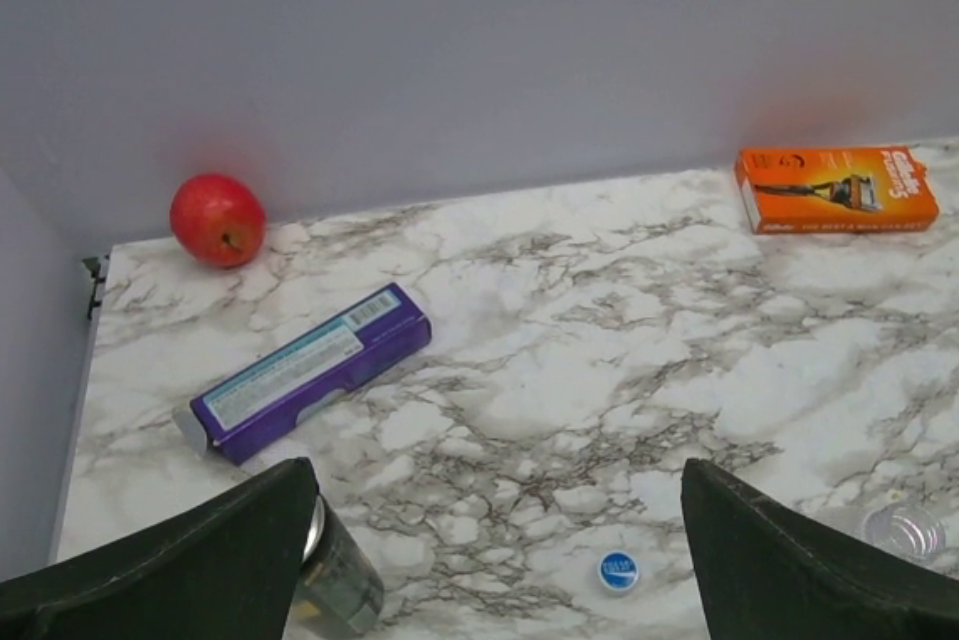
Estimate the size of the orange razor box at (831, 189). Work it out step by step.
Real size ≈ 18.7 cm
Edge pixels: (741, 191), (929, 188)
Size in the image = √((929 − 741)² + (191 − 188)²) = 188 px
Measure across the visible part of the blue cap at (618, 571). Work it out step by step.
Real size ≈ 2.8 cm
Edge pixels: (618, 551), (618, 593)
Size in the image = 593 − 551 = 42 px
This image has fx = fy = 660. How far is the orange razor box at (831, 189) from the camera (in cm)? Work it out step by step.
Depth = focal length × real size / size in the image = 660 × 18.7 / 188 = 65.6 cm
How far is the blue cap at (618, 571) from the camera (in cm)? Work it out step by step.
Depth = focal length × real size / size in the image = 660 × 2.8 / 42 = 44.0 cm
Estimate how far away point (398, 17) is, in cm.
51.0
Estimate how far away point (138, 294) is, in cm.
59.8
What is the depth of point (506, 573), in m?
0.467
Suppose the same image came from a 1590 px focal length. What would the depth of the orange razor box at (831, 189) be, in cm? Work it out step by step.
Depth = focal length × real size / size in the image = 1590 × 18.7 / 188 = 158.2 cm
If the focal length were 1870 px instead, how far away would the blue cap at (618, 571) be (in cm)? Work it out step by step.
Depth = focal length × real size / size in the image = 1870 × 2.8 / 42 = 124.7 cm
